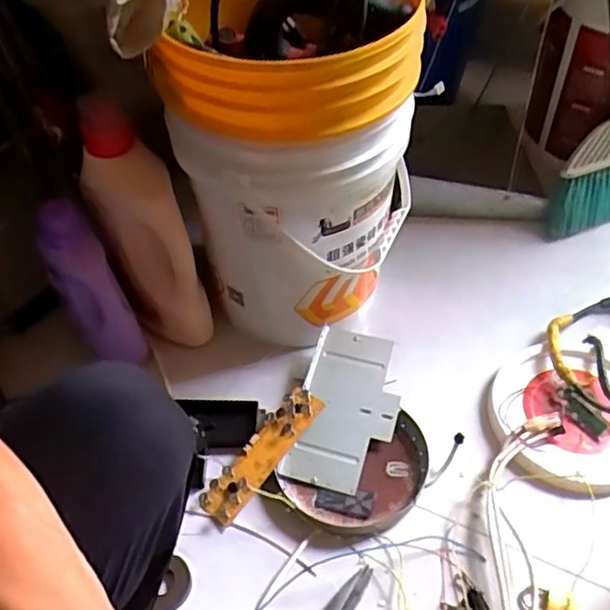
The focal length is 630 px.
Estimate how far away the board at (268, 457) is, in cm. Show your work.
Endpoints: (311, 395), (208, 517)
Physical size ≈ 21.3 cm
Size in pixels = √((311 − 208)² + (517 − 395)²) = 160 px
Depth = focal length × physical size / size in pixels = 630 × 21.3 / 160 = 83.9 cm
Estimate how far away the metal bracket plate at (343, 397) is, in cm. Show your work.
Endpoints: (371, 335), (323, 488)
Physical size ≈ 22.3 cm
Size in pixels = √((371 − 323)² + (488 − 335)²) = 160 px
Depth = focal length × physical size / size in pixels = 630 × 22.3 / 160 = 87.8 cm
